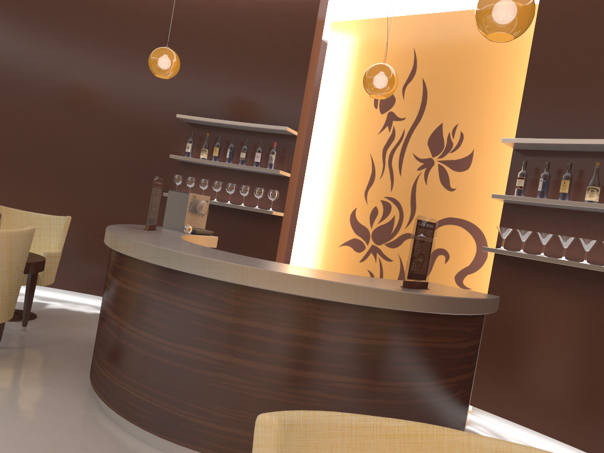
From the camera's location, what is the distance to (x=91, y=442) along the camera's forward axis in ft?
9.28

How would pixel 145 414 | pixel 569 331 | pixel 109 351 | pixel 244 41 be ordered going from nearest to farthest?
1. pixel 145 414
2. pixel 109 351
3. pixel 569 331
4. pixel 244 41

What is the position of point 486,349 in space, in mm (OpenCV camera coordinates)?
(1511, 1005, 4276)

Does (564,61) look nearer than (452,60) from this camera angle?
Yes

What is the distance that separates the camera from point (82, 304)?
598 centimetres

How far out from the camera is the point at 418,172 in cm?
556

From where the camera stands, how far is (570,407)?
3.79 m

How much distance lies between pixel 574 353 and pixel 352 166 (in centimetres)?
307

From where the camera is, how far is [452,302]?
9.47 ft

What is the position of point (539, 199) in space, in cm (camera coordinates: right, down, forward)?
(176, -20, 387)

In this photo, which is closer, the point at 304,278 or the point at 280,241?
the point at 304,278

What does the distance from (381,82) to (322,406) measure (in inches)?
105

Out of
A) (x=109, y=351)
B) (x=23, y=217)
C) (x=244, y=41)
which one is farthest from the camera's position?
(x=244, y=41)

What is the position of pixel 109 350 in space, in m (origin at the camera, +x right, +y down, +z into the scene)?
(-1.17, 0.76, 3.18)

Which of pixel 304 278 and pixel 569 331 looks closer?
pixel 304 278

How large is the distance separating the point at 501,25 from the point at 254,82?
3.49 meters

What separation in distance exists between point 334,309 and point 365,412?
0.58 m

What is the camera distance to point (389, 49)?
19.3 ft

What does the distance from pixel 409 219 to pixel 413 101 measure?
1.29m

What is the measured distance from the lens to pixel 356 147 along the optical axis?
601 cm

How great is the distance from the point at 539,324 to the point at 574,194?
3.35ft

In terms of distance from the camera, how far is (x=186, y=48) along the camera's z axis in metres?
5.96

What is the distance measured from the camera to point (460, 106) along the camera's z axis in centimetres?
536
